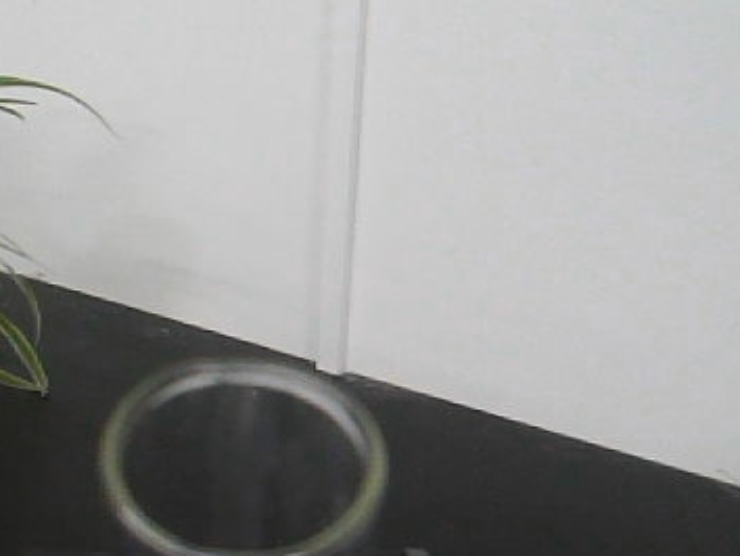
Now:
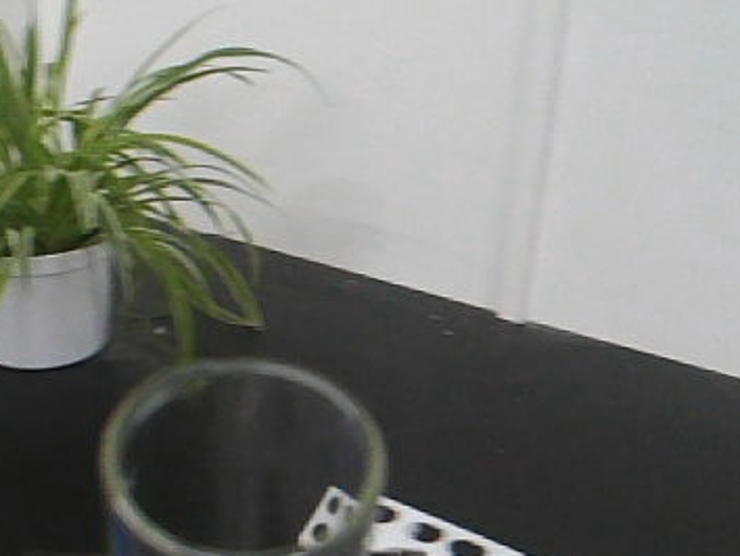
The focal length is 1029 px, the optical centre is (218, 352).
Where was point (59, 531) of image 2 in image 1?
out of view
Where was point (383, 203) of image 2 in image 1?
[190, 242]
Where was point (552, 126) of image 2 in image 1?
[355, 158]
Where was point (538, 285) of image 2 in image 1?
[355, 329]
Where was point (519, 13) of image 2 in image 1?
[311, 33]
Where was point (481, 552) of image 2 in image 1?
out of view
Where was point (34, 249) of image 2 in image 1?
out of view
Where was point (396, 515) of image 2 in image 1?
out of view
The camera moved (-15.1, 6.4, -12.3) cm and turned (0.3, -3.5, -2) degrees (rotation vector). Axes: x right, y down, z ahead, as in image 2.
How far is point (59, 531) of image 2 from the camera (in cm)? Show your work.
Match in image 1: out of view, so can't triangulate
Depth ≈ 79.0 cm
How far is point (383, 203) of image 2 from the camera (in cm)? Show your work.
Match in image 1: (190, 242)
Lens distortion: small
Without the rotation = (190, 242) rotated by (-0.3, 3.5, 2) degrees = (257, 248)
Parallax in x = 257 - 383 = -126 px
Pixels from centre = 257 - 218 = 39 px
Depth = (focal length · move right - pixels from centre · move ahead) / parallax = (1029 · (-15.1) - 39 · (-12.3)) / (-126) = (-15537.9 - (-479.7)) / (-126) = -15058.2 / (-126) = 119.5 cm
